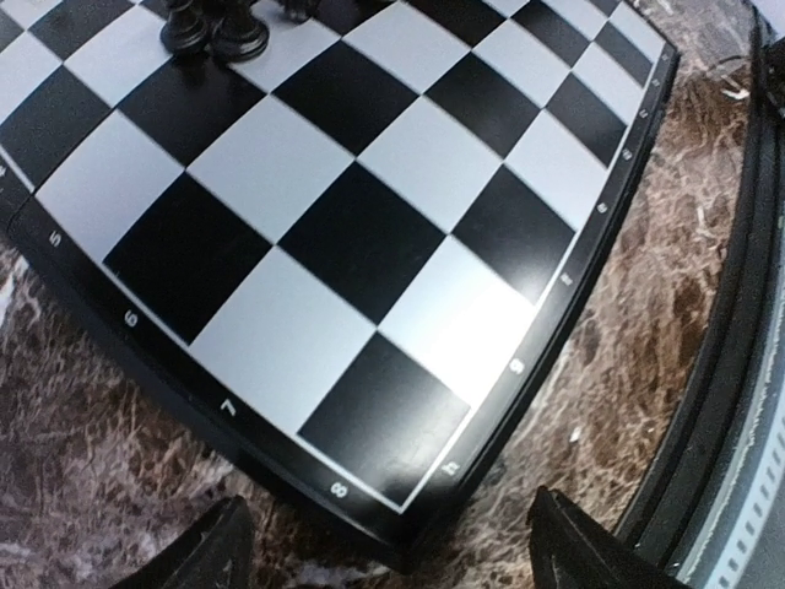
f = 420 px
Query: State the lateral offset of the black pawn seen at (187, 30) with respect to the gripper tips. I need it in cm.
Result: To line the gripper up with the black pawn seen at (187, 30), it needs to move 6.3 cm to the left.
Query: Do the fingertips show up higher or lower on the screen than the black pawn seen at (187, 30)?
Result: In the picture, the fingertips appear lower than the black pawn seen at (187, 30).
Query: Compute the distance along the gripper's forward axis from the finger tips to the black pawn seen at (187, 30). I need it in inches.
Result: Only counting the approach direction, the black pawn seen at (187, 30) is forward of the fingertip plane by 2.5 in.
